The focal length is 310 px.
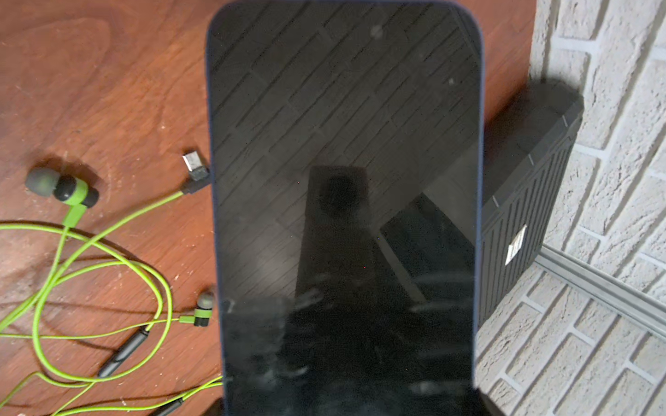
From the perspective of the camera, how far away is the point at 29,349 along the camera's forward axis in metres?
0.179

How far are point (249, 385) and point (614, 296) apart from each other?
28.66 inches

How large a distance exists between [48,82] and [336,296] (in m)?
0.154

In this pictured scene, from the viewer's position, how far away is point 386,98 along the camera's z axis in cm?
7.2

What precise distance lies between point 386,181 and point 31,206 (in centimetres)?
17.3

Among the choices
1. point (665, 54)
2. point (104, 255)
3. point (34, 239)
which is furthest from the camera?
point (665, 54)

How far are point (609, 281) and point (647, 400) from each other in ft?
0.622

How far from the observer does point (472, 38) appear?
0.071m

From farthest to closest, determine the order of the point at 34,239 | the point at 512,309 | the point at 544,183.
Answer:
the point at 512,309
the point at 544,183
the point at 34,239

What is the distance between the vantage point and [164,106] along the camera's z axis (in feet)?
0.561

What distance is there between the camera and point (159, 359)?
9.27 inches

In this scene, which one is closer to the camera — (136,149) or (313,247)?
(313,247)

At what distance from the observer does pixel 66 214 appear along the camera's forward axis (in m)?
0.161

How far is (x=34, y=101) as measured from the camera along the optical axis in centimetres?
14.2

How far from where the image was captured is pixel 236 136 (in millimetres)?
73

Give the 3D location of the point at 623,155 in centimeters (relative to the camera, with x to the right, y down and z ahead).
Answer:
(38.8, -6.6, 39.1)

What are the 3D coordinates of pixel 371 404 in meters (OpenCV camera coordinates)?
(0.010, 0.047, 0.075)

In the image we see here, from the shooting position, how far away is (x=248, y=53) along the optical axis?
0.234ft

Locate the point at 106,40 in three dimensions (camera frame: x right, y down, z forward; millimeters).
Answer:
(-98, -68, 148)

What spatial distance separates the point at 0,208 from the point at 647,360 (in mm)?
817

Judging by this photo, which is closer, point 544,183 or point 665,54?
point 665,54

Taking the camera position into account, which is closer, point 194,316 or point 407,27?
point 407,27

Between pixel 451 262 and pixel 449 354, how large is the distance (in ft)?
0.072
